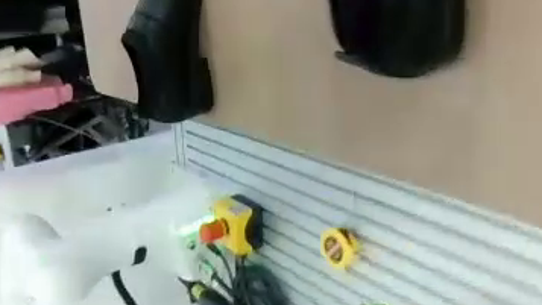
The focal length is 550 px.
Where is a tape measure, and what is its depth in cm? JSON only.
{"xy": [339, 245], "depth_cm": 75.9}
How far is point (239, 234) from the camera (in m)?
0.922
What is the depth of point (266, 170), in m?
0.904
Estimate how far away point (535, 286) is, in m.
0.504
